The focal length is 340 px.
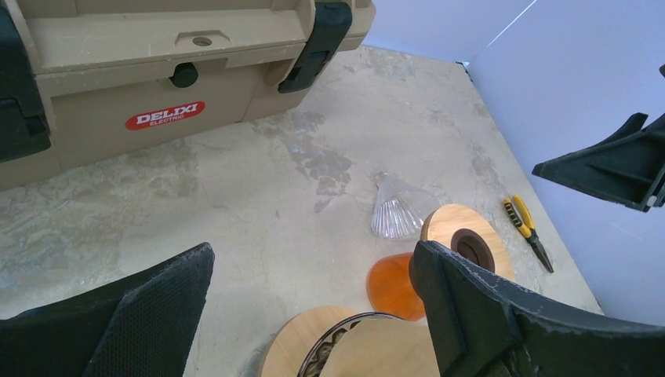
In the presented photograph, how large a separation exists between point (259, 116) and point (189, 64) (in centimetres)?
18.5

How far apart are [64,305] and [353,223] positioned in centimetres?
39.7

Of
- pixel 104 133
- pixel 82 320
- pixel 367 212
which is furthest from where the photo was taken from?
pixel 367 212

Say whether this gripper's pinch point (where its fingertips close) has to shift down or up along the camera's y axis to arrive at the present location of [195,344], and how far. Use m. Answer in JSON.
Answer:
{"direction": "down", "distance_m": 0.118}

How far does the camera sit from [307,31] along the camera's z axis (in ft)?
0.999

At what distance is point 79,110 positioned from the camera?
0.823 ft

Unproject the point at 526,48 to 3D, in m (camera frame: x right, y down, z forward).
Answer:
(0.457, -0.346, 0.808)

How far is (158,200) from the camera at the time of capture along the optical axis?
35.2cm

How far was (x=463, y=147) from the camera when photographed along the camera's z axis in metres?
0.701

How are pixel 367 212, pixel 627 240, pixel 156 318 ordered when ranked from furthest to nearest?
pixel 627 240 → pixel 367 212 → pixel 156 318

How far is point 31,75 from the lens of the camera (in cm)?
18.2

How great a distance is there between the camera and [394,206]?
0.522 metres

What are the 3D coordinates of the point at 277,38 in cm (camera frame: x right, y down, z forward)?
(-5.2, -13.0, 28.7)

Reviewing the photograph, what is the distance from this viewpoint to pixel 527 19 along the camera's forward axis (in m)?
0.801

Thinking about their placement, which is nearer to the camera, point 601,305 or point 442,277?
point 442,277

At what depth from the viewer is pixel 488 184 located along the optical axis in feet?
2.243

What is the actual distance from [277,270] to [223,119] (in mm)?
194

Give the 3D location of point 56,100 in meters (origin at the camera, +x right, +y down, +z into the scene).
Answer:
(-0.193, -0.062, 0.228)

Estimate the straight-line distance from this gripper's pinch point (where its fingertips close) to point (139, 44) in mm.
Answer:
182

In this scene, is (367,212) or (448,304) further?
(367,212)

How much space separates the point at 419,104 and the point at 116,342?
2.254 ft

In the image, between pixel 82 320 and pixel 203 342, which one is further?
pixel 203 342

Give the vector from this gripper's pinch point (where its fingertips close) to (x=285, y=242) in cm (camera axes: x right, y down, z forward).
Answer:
(-5.4, 3.6, 25.5)

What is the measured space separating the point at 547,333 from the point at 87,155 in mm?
380

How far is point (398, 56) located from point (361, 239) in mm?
469

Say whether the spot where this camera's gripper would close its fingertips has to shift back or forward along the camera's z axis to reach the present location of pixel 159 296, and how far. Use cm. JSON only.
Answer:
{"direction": "back", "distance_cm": 5.0}

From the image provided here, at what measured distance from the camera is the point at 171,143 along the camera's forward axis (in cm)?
38.8
